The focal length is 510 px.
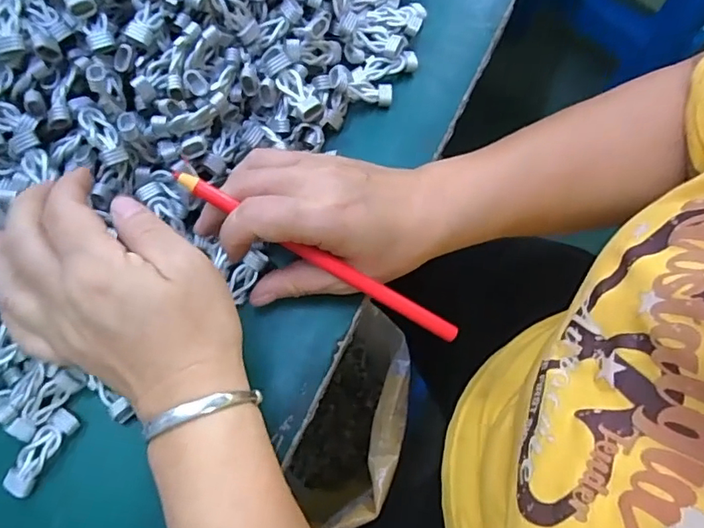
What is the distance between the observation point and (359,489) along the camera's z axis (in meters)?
0.730

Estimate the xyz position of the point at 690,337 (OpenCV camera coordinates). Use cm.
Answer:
(11.9, 2.6, 18.8)

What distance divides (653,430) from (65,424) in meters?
0.276

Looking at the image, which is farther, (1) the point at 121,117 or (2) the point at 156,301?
(1) the point at 121,117

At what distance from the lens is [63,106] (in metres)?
0.273

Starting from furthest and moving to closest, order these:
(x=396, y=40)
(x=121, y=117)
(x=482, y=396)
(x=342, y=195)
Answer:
(x=482, y=396)
(x=396, y=40)
(x=121, y=117)
(x=342, y=195)

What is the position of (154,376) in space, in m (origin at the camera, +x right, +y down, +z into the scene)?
(-0.083, 0.047, 0.209)

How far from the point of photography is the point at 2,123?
272 mm

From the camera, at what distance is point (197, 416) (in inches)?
8.10

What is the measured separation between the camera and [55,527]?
0.262 metres

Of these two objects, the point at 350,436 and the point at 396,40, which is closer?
the point at 396,40

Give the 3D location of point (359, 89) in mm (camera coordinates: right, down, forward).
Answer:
(5, -117, 339)

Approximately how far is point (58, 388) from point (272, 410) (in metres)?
0.118

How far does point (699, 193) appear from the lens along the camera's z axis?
0.226 metres

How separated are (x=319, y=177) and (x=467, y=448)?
8.83 inches

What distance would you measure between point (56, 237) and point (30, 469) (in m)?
0.134

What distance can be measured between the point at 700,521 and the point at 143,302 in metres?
0.205

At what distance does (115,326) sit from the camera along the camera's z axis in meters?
0.208

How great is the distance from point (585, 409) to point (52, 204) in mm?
247

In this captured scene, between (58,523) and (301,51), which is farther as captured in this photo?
(301,51)

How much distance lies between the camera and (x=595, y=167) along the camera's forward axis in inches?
11.75

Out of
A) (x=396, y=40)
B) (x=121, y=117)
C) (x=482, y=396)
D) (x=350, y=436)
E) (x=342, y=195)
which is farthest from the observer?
(x=350, y=436)

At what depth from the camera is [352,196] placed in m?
0.255
